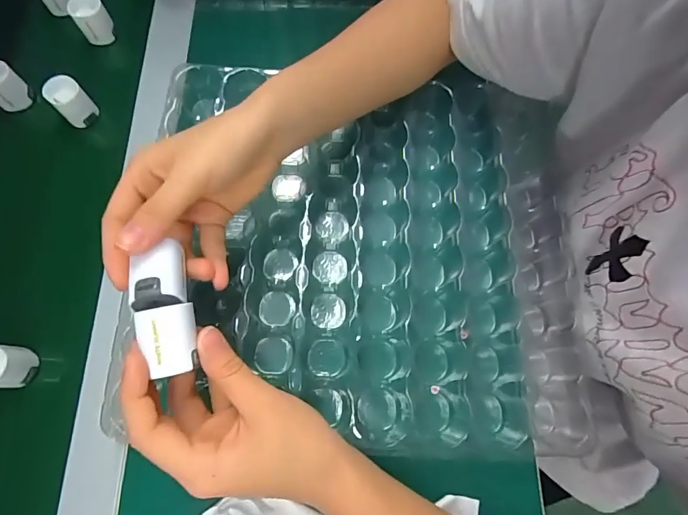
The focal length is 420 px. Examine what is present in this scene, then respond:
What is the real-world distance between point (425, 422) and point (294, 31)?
1.344 ft

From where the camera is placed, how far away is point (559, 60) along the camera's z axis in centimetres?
28.2

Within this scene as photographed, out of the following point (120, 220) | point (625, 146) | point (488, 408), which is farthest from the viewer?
point (488, 408)

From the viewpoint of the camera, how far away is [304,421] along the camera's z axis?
23.6 centimetres

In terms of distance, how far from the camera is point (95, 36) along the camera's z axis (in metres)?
0.405

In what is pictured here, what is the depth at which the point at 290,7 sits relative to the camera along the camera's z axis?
16.62 inches

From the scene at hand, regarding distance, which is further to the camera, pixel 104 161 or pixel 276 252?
pixel 104 161

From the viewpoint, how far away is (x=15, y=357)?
312mm

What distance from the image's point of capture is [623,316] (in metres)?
0.290

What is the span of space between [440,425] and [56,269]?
1.351ft

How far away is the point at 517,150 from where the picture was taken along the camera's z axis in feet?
1.266

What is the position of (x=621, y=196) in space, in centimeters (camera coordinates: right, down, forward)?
(18.5, -4.1, 28.2)

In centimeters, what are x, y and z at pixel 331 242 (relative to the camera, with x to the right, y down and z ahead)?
(-1.0, -1.3, 35.2)

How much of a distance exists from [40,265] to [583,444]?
511mm

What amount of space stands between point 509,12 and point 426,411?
11.54 inches

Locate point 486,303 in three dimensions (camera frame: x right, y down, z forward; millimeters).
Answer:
(116, 37, 347)

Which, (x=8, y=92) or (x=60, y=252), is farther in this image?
(x=60, y=252)

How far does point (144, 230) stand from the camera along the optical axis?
0.223 meters

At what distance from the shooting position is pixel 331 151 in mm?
362

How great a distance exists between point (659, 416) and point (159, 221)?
0.315m

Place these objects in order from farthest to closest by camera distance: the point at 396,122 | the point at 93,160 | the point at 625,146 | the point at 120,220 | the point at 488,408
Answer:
the point at 93,160 > the point at 396,122 > the point at 488,408 > the point at 625,146 > the point at 120,220

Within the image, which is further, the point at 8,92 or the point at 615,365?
the point at 8,92

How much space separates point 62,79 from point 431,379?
1.327 ft
